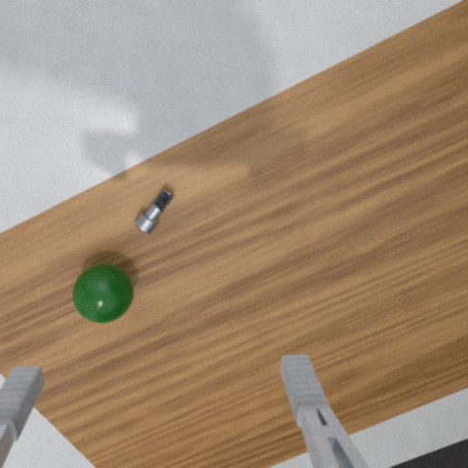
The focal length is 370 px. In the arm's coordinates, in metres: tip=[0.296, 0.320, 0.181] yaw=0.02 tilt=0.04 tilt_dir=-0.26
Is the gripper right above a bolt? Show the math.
Bolt: at (153, 212)
Going straight down, the gripper lands at: (168, 201)
Gap right in the picture ≈ -0.011 m
Gap up in the picture ≈ -0.003 m
Picture right, in the arm's axes = (cos(yaw), sin(yaw)) = (cos(0.02), sin(0.02)) = (1.000, 0.020)
Picture up, in the arm's axes = (-sin(yaw), cos(yaw)) = (-0.020, 1.000)
Move = gap right * picture right + gap up * picture up = -0.011 * (1.000, 0.020) + (-0.003) * (-0.020, 1.000) = (-0.011, -0.003) m
New position = tip + move = (0.296, 0.320) + (-0.011, -0.003) = (0.285, 0.317) m
Distance to move = sqrt((-0.011)^2 + (-0.003)^2) = 0.011 m
Lined up (within 0.02 m)? 0.011 < 0.02, so yes
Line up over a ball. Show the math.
Ball: at (102, 292)
Going straight down, the gripper lands at: (168, 201)
Gap right in the picture ≈ -0.046 m
Gap up in the picture ≈ -0.049 m
Picture right, in the arm's axes = (cos(yaw), sin(yaw)) = (cos(0.02), sin(0.02)) = (1.000, 0.020)
Picture up, in the arm's axes = (-sin(yaw), cos(yaw)) = (-0.020, 1.000)
Move = gap right * picture right + gap up * picture up = -0.046 * (1.000, 0.020) + (-0.049) * (-0.020, 1.000) = (-0.045, -0.050) m
New position = tip + move = (0.296, 0.320) + (-0.045, -0.050) = (0.251, 0.270) m
Distance to move = sqrt((-0.045)^2 + (-0.050)^2) = 0.067 m
Lined up to begin with (within 0.02 m)? 0.067 >= 0.02, so no
